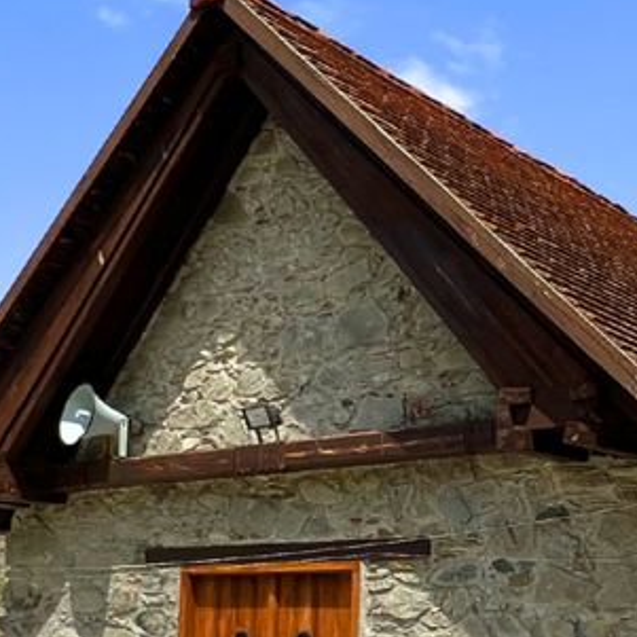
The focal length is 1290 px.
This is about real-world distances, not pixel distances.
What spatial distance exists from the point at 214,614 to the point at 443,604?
1.81 metres

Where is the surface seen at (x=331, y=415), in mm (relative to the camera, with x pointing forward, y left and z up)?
(8226, -81, -624)

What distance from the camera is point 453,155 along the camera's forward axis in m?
9.27

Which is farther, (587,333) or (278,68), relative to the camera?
(278,68)

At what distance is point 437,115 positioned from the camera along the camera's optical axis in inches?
424

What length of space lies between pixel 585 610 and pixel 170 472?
3.06 m

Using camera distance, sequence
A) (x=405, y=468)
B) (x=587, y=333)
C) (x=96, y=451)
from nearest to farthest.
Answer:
1. (x=587, y=333)
2. (x=405, y=468)
3. (x=96, y=451)

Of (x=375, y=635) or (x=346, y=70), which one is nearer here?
(x=375, y=635)

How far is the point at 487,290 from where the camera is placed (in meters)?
7.29

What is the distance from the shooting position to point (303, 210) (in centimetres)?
877

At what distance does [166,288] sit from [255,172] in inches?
42.3

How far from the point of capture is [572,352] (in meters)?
6.91

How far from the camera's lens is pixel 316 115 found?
832cm

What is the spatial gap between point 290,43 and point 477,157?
2.19m

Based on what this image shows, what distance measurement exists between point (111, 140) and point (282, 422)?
234cm

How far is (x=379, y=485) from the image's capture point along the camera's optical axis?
26.0 feet

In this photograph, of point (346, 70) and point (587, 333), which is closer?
point (587, 333)

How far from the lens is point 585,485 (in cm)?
711

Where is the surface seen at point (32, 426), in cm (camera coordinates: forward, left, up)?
(916, 205, -77)

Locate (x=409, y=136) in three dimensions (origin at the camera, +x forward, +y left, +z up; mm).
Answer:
(8546, -596, 1192)

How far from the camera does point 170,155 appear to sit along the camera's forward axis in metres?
8.90

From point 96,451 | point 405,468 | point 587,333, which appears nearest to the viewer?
point 587,333

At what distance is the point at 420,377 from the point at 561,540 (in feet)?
4.51
